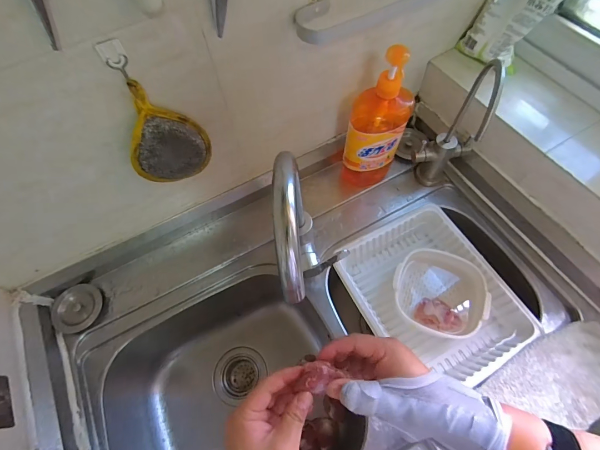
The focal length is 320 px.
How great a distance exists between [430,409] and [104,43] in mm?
477

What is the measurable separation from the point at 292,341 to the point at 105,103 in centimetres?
55.4

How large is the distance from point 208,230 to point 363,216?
311mm

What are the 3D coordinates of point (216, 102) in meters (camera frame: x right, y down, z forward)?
(-0.117, -0.173, 0.447)

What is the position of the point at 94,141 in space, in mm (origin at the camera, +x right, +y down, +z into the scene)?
(-258, -104, 396)

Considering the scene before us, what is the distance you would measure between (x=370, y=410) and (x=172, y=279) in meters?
0.453

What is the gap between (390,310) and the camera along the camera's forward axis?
0.617m

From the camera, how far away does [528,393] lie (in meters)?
0.470

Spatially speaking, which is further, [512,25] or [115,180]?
[512,25]

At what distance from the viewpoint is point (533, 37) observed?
0.568 m

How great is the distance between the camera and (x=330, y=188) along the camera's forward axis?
664 millimetres

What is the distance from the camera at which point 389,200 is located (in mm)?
645

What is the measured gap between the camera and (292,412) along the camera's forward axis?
29.8 centimetres

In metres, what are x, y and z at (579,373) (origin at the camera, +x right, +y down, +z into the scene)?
(0.428, 0.228, 0.484)

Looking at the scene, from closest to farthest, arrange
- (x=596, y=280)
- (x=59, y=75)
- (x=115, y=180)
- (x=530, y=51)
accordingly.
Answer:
(x=59, y=75)
(x=115, y=180)
(x=596, y=280)
(x=530, y=51)

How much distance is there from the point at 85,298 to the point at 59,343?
0.079 m

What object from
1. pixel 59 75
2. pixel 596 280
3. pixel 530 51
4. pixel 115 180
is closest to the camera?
pixel 59 75

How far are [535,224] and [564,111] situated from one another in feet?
0.680

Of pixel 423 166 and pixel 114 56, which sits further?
pixel 423 166

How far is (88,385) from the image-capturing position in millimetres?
518

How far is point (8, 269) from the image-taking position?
1.598ft

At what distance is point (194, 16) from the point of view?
13.45 inches

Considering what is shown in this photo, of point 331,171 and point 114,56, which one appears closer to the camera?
point 114,56
